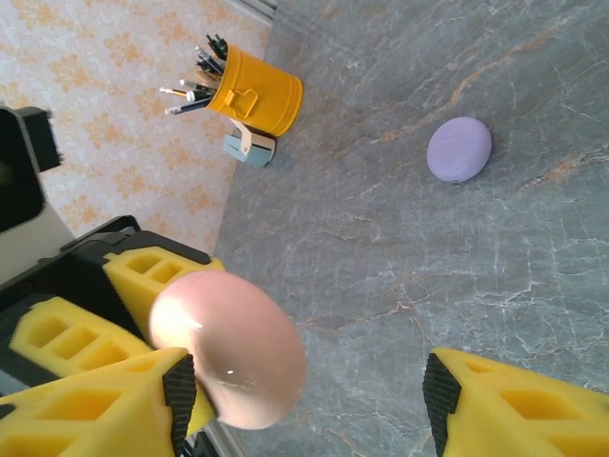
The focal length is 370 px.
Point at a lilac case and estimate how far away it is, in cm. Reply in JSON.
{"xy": [459, 149], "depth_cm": 26.9}
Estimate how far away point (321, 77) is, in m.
0.494
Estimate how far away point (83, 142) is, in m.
0.613
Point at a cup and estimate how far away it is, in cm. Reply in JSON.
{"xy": [255, 90], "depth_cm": 48.6}
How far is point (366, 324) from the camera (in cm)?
33.4
